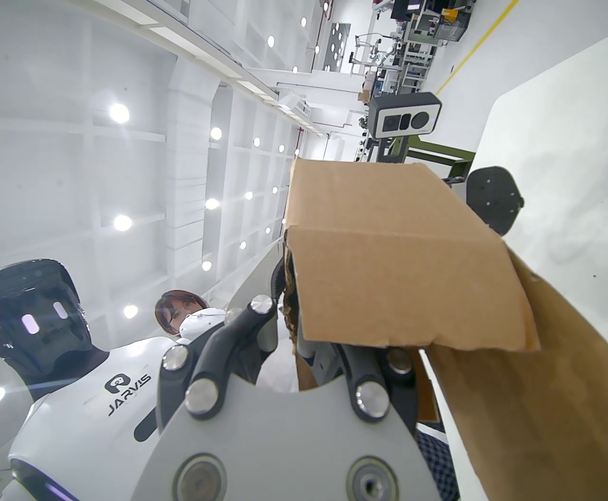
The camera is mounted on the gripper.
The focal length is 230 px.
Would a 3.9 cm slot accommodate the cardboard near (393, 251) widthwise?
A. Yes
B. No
B
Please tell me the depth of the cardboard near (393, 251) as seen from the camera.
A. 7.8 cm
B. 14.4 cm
A
